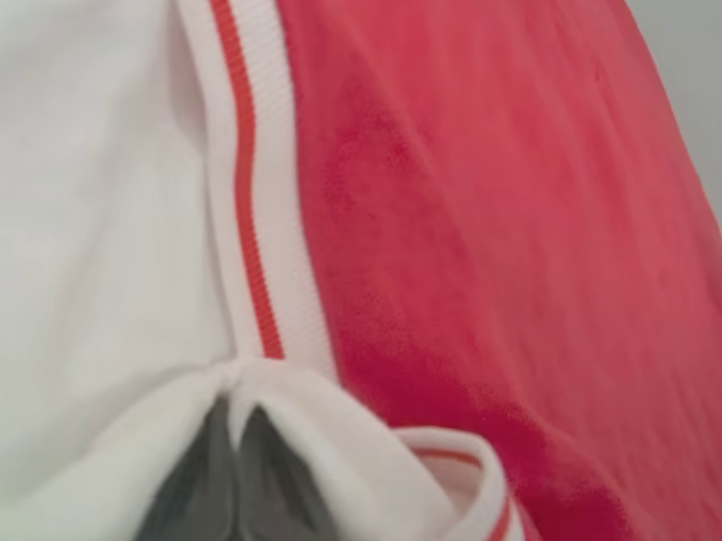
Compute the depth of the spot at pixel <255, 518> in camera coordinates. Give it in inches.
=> 2.9 inches.
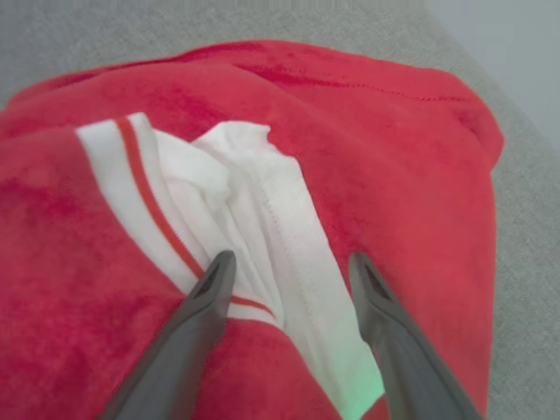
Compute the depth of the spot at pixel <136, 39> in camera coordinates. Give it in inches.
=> 6.4 inches.
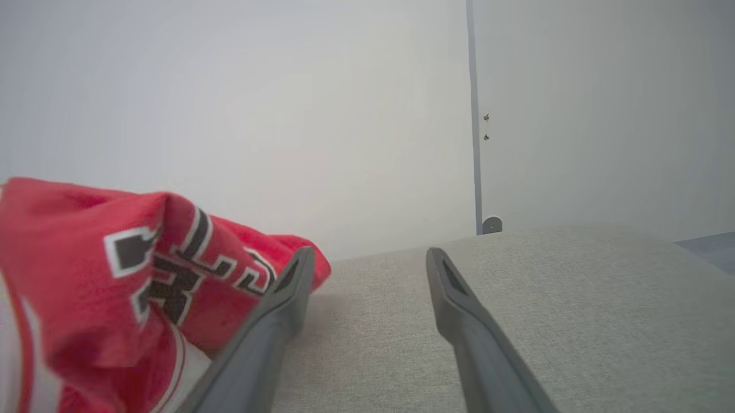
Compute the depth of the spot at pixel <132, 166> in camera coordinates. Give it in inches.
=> 20.5 inches.
